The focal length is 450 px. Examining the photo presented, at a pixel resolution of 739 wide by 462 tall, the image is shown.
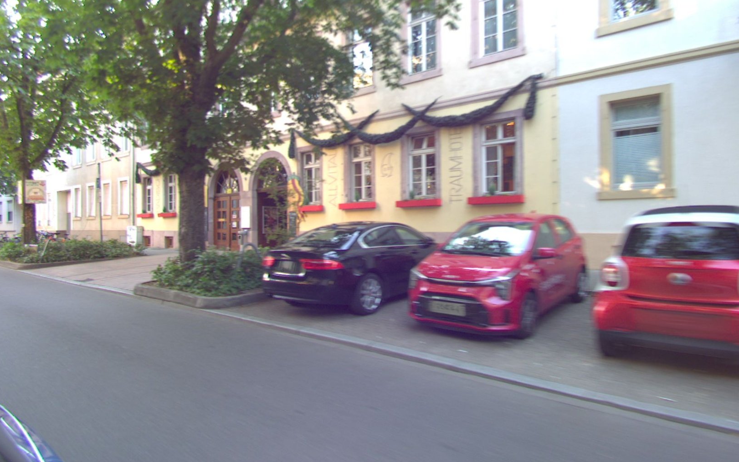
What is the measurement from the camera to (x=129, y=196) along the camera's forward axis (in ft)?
85.7

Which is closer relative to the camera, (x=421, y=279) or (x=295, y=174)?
(x=421, y=279)

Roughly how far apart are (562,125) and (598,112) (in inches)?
31.5

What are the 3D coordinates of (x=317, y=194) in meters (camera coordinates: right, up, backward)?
(-1.86, 1.30, -16.63)

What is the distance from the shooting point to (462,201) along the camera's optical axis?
39.6 feet

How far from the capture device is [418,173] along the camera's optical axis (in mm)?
13851

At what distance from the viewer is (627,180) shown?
9693 millimetres

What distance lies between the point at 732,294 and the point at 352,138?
1192cm

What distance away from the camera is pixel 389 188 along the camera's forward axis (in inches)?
541

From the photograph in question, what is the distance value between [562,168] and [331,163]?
7668 millimetres

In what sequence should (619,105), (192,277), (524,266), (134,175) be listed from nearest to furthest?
(524,266) < (192,277) < (619,105) < (134,175)

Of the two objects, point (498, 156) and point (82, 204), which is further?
point (82, 204)

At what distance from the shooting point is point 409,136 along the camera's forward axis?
43.9 feet

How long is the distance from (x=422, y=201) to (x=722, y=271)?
9.00m

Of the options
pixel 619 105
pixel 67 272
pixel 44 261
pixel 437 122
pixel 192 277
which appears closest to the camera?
pixel 192 277

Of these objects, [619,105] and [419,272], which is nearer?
[419,272]

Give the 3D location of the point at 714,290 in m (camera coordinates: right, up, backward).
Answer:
(3.08, -0.52, -3.94)

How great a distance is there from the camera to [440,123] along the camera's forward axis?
481 inches

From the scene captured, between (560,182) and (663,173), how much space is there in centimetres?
207

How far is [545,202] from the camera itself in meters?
10.6

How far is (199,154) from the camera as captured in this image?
30.2 ft

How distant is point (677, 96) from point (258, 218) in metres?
14.8

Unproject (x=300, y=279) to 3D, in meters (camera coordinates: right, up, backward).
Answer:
(-1.02, -0.69, -6.80)
